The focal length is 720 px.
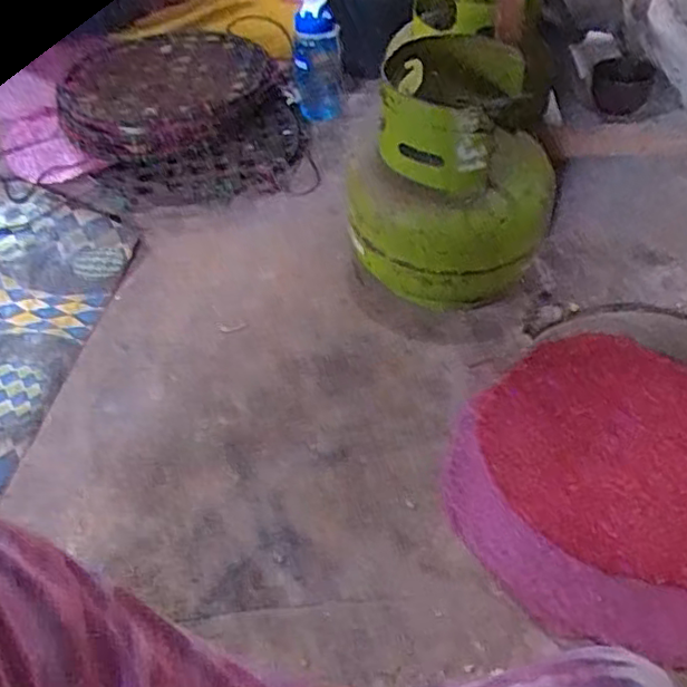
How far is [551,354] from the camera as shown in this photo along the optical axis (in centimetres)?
88.3

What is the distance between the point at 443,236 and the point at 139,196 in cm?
47.3

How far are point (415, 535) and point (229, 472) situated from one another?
8.21 inches

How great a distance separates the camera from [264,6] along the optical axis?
122.7cm

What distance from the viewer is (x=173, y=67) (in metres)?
1.14

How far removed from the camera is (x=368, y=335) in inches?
36.33

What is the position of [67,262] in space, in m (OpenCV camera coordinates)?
(-0.377, -0.110, 0.984)

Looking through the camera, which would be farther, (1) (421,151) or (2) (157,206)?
(2) (157,206)

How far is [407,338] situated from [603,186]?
436mm

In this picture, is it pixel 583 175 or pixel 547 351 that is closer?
pixel 547 351

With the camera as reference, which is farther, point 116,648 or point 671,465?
point 671,465

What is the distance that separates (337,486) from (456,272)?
28.6 centimetres

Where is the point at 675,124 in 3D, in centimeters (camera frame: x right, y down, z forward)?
(49.2, -32.5, 107.0)

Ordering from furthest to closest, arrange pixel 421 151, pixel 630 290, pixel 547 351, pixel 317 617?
pixel 630 290, pixel 547 351, pixel 421 151, pixel 317 617

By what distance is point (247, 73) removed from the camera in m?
1.11

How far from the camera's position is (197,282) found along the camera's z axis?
0.96 meters

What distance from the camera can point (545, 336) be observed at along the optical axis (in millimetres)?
920

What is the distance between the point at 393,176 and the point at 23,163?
65.1 centimetres

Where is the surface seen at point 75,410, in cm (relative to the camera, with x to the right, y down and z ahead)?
(-30.9, 7.8, 83.2)

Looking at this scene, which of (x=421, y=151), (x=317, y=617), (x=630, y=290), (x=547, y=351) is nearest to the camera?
(x=317, y=617)

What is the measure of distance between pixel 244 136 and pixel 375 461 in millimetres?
600

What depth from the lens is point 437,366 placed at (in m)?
0.88

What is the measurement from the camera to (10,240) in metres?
1.01
